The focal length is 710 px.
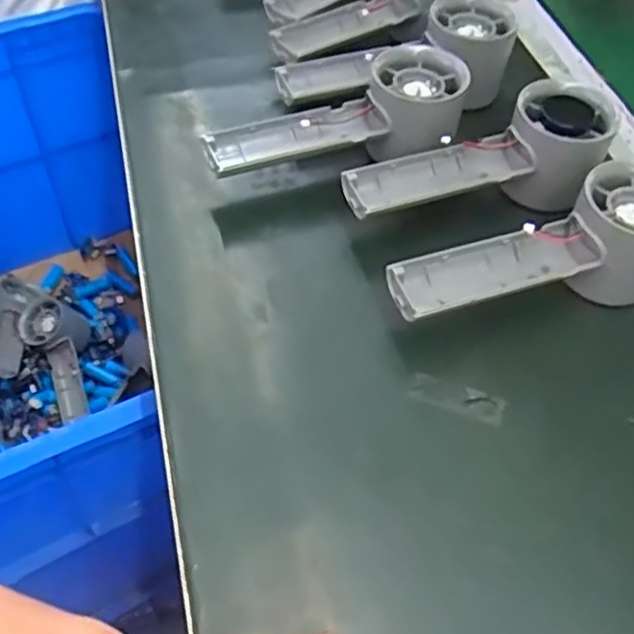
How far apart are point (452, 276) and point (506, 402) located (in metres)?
0.069

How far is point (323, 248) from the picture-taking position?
0.413 meters

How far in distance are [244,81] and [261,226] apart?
12.8 centimetres

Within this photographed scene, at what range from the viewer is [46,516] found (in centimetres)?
51.6

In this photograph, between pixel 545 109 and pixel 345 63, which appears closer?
pixel 545 109

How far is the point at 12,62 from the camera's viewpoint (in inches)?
27.23

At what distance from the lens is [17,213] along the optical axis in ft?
2.742

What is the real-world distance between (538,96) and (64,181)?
0.603 m

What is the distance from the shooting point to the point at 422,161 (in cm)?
40.9

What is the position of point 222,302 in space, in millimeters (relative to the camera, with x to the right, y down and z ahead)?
(-50, -8, 373)

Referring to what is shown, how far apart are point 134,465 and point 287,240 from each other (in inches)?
8.30

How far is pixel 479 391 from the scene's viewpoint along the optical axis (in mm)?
344

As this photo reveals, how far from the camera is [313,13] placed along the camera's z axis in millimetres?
495

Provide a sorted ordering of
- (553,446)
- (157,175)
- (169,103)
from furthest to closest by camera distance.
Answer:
(169,103)
(157,175)
(553,446)

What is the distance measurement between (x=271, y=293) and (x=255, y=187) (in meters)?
0.087

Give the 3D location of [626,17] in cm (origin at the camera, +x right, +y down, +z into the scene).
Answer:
(26.1, -25.3, 59.6)

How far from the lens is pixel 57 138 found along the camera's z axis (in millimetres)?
789

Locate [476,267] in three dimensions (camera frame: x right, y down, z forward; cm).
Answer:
(8.3, -2.6, 36.7)

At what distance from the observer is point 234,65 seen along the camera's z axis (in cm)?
49.1

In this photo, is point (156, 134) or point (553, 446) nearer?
point (553, 446)

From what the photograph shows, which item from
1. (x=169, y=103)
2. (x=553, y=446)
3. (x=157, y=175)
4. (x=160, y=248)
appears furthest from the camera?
(x=169, y=103)

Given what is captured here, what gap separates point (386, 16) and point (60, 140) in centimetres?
44.9

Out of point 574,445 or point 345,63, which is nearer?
point 574,445
